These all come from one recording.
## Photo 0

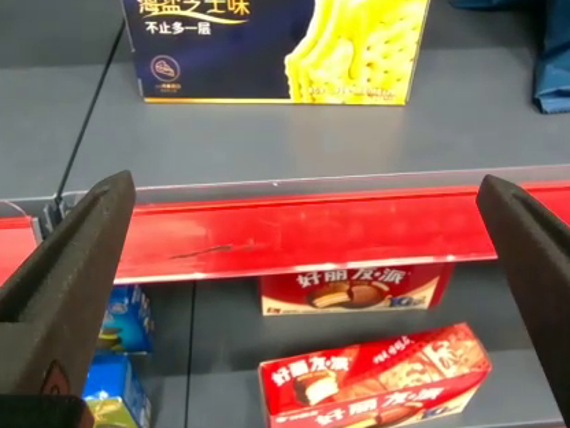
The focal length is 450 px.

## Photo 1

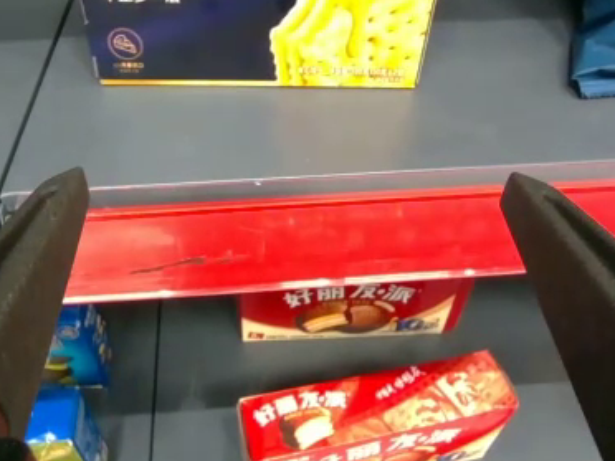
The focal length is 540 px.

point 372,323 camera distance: 63.0 cm
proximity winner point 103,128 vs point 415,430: point 103,128
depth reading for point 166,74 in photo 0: 25.1 cm
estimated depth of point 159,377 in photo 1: 59.5 cm
